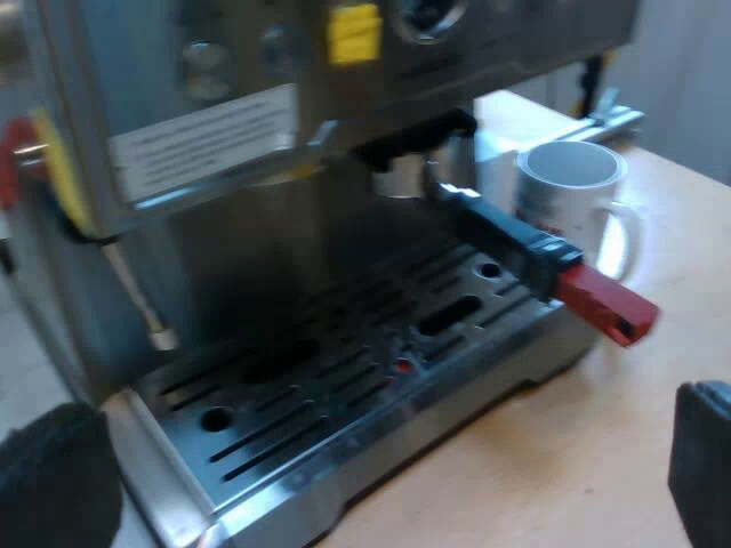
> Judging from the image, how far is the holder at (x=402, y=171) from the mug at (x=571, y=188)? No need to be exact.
They're about 187 mm apart.
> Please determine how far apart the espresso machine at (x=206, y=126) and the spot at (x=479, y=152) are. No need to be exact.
Around 382 mm.
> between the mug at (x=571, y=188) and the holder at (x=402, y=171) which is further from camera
Probably the mug.
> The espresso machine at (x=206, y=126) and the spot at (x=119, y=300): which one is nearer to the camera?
The espresso machine at (x=206, y=126), it seems.
